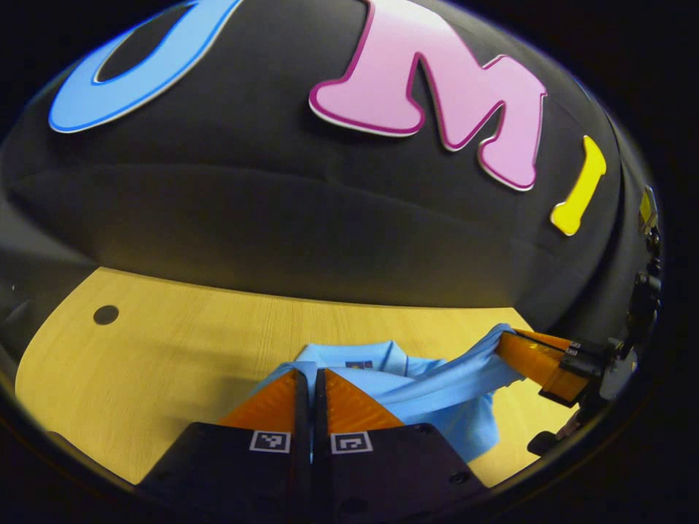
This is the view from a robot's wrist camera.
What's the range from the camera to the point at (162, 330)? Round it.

10in

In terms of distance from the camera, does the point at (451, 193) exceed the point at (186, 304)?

No

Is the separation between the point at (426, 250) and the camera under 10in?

No

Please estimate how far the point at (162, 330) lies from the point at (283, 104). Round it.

15in

